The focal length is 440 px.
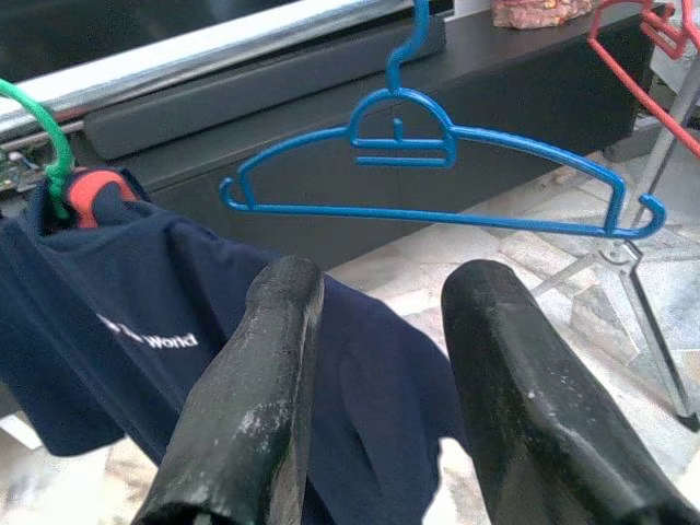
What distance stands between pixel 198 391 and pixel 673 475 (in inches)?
37.03

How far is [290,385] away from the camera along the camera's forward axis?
60 millimetres

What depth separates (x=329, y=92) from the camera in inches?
34.79

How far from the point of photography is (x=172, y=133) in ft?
2.674

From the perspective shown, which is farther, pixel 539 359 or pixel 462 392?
pixel 462 392

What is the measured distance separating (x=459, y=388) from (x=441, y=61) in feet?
3.169

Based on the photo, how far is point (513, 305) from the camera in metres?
0.078

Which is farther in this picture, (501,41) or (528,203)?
(528,203)

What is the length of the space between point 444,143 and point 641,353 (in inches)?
33.68

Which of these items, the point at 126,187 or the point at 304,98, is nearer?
the point at 126,187

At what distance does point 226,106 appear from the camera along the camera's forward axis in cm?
83.0

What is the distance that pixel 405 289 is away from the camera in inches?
46.69

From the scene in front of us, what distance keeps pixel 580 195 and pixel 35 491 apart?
1600 millimetres

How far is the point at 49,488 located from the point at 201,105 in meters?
0.836

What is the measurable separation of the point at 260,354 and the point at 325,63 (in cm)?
90.1

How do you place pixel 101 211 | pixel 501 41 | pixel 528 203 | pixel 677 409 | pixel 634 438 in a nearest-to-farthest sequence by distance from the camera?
pixel 634 438 < pixel 101 211 < pixel 677 409 < pixel 501 41 < pixel 528 203

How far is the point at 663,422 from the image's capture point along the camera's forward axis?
801 mm

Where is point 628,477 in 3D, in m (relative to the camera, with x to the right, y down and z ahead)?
(0.037, 0.028, 0.057)

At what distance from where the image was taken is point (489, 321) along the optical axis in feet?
0.246

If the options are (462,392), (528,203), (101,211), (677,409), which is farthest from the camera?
(528,203)

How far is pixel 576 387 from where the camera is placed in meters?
0.060

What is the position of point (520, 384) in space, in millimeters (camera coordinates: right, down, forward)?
(24, 17, 61)

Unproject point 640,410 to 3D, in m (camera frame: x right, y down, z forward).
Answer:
(0.550, 0.274, 0.823)
